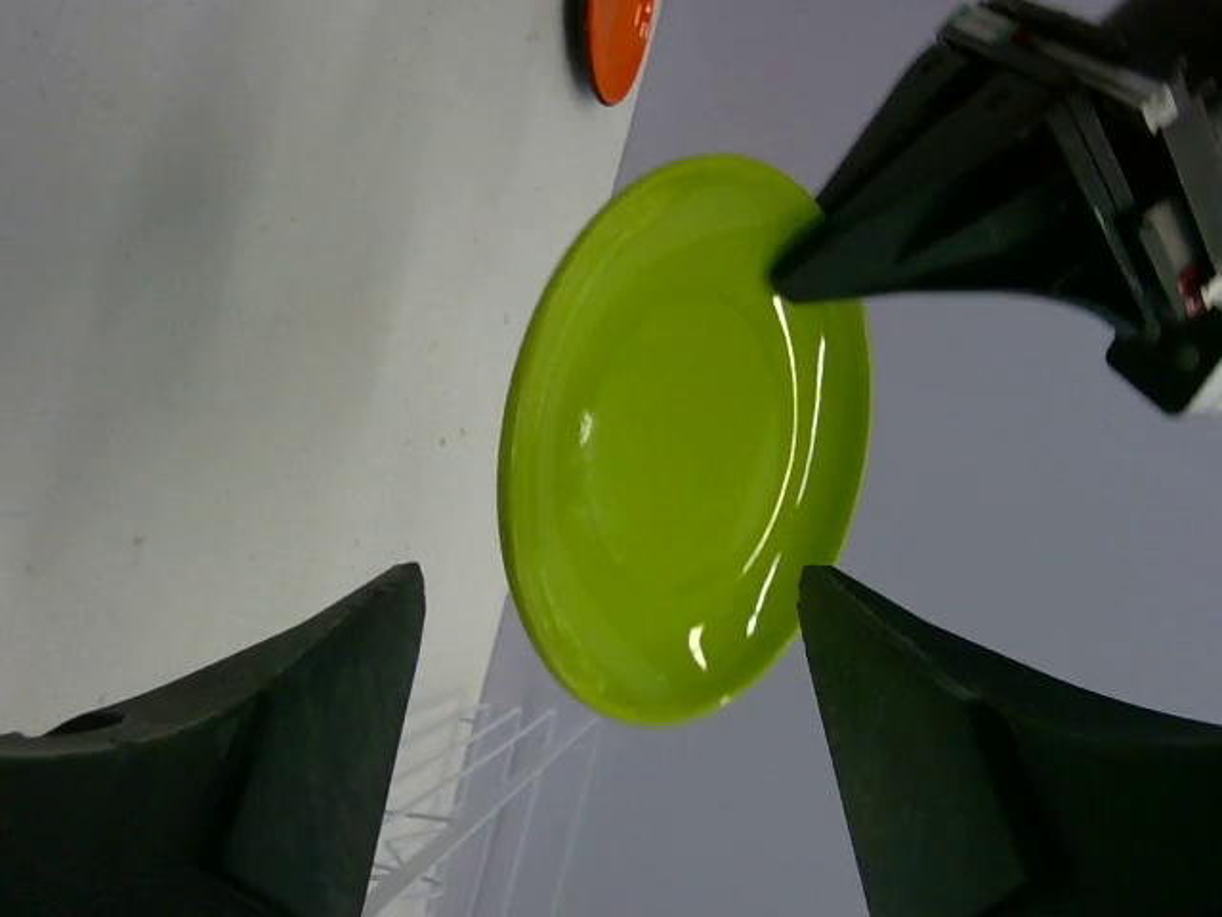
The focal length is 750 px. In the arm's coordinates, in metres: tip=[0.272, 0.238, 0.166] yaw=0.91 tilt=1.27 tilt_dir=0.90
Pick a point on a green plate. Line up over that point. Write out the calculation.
Green plate: at (671, 438)
Where the gripper would land: left of the image
Offset right in the image: about 0.069 m
Offset up in the image: about -0.030 m
Image right, in the arm's axes = (cos(yaw), sin(yaw)) = (cos(0.91), sin(0.91)) = (0.614, 0.790)
Image up, in the arm's axes = (-sin(yaw), cos(yaw)) = (-0.790, 0.614)
Move = offset right * image right + offset up * image up = 0.069 * (0.614, 0.790) + (-0.030) * (-0.790, 0.614) = (0.066, 0.036) m
Target = tip + move = (0.272, 0.238) + (0.066, 0.036) = (0.338, 0.274) m
Length of the move = sqrt(0.066^2 + 0.036^2) = 0.075 m
Already lined up (within 0.02 m)? 0.075 >= 0.02, so no
